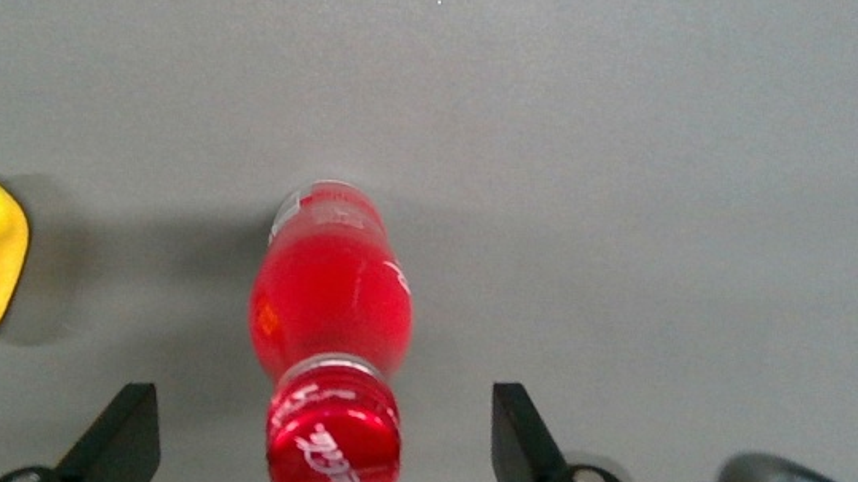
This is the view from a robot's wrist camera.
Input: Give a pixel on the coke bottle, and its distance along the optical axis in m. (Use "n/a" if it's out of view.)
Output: <328, 339>, 0.145 m
